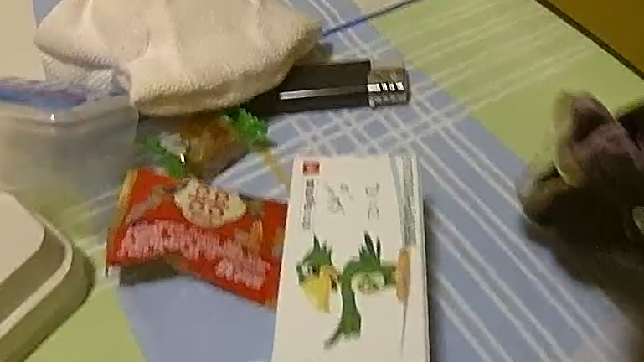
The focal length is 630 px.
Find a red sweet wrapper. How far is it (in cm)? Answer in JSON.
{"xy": [224, 237], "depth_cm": 19.4}
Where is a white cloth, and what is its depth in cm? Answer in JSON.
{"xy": [192, 33], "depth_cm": 22.1}
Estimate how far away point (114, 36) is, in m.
0.219
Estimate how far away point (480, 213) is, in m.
0.210
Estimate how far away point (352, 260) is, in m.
0.161
